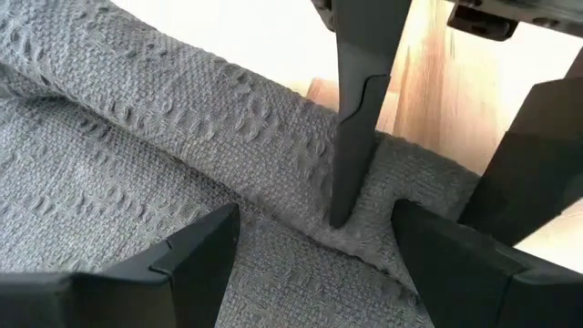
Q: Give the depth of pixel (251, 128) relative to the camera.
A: 107 millimetres
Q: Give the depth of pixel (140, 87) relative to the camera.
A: 109 millimetres
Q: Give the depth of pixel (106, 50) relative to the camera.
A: 112 millimetres
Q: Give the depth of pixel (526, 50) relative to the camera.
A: 140 millimetres
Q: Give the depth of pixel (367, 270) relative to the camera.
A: 103 millimetres
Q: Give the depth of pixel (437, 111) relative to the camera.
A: 135 millimetres
